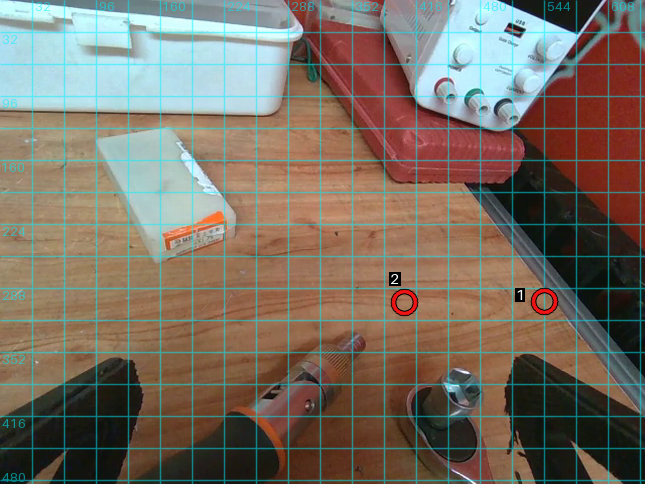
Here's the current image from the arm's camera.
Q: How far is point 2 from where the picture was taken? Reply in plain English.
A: The estimated depth of point 2 from the camera is 220mm.
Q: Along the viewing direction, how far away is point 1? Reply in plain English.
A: As far as I can tell, point 1 is 241mm from the camera.
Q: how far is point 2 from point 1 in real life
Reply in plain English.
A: The actual distance between point 1 and point 2 is close to 94mm.
